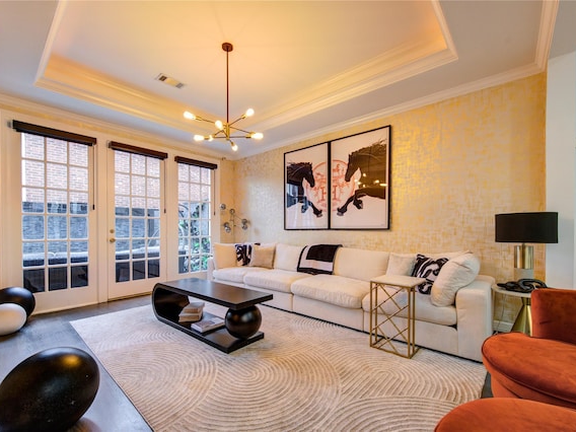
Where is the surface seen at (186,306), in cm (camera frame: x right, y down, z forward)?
(-117, 104, 315)

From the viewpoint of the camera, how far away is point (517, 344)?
156 cm

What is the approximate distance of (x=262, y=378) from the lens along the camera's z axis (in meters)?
2.01

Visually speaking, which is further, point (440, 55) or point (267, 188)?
point (267, 188)

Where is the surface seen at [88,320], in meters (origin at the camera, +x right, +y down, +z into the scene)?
(-2.31, 1.21, 3.15)

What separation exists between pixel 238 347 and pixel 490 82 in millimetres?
3627

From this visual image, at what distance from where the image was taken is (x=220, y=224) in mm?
5644

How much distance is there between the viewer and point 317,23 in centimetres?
248

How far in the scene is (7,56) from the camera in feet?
8.25

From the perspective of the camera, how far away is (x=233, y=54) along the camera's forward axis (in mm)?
2872

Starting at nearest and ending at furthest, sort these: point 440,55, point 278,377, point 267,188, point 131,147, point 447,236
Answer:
1. point 278,377
2. point 440,55
3. point 447,236
4. point 131,147
5. point 267,188

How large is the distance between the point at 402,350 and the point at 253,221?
3639 millimetres

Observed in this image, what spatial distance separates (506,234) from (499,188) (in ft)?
2.41

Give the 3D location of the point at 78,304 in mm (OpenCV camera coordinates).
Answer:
(-2877, 1217, 3739)

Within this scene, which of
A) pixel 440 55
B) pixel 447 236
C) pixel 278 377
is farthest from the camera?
pixel 447 236

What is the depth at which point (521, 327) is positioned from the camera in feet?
7.75

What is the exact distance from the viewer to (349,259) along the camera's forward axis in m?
3.74

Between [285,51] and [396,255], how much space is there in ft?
8.30

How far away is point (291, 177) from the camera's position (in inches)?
189

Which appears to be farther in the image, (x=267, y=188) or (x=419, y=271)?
(x=267, y=188)

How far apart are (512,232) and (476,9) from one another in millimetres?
1736

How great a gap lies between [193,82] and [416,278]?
3337mm

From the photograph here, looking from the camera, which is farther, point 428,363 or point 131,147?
point 131,147
